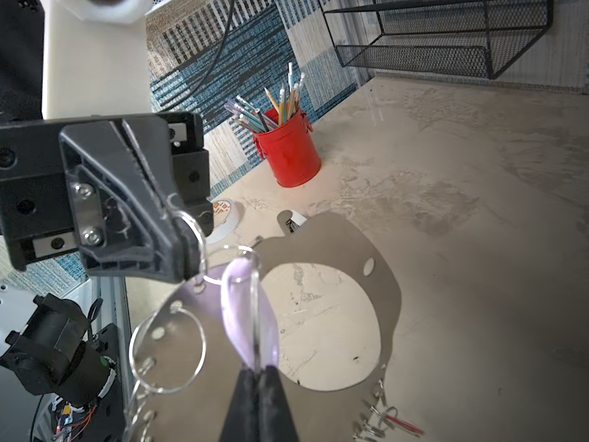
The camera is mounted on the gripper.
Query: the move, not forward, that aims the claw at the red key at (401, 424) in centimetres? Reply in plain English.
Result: Shift it 12.2 centimeters right and 20.1 centimeters down.
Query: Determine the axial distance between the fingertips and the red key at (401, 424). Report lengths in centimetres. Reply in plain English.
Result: Still 11.1 centimeters.
